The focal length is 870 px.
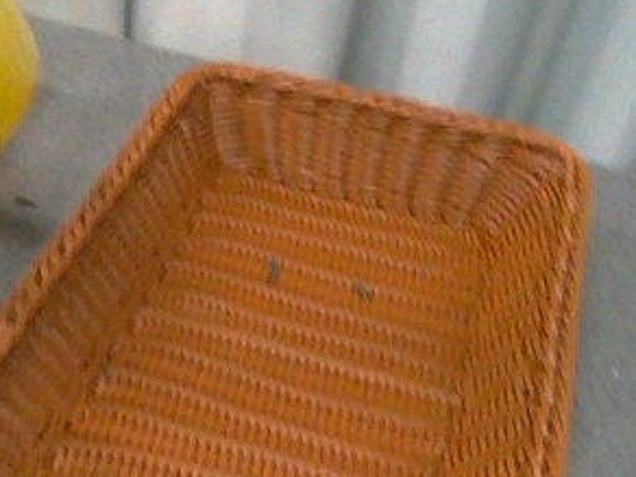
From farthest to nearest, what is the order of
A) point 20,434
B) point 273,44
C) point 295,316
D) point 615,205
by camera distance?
point 273,44, point 615,205, point 295,316, point 20,434

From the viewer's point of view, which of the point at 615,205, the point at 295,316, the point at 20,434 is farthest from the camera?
the point at 615,205

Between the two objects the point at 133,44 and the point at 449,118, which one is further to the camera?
the point at 133,44

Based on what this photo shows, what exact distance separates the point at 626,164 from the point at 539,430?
35.0cm

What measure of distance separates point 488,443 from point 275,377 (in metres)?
0.107

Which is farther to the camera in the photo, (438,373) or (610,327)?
(610,327)

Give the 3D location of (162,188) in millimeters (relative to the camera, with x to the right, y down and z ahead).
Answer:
(-88, -28, 490)

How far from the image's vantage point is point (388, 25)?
0.663m

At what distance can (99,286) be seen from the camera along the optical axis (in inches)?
16.67

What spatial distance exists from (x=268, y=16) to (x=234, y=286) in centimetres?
25.1

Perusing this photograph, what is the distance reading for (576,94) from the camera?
2.175 feet

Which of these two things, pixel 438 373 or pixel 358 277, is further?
pixel 358 277

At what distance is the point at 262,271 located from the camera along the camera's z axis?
49.0 cm

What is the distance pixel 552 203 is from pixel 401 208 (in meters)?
0.092

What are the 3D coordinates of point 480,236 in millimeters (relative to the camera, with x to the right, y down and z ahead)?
(96, 0, 542)

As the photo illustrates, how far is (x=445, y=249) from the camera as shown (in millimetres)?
527

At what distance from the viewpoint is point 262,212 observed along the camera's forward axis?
0.529 meters

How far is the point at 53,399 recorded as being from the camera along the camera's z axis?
38.4cm

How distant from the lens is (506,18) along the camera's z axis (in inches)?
24.77

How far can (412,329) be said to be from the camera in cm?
47.2

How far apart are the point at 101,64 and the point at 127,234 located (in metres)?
0.255

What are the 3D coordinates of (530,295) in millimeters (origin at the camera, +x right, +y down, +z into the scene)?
(105, 29, 448)

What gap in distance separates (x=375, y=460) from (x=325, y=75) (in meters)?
0.358
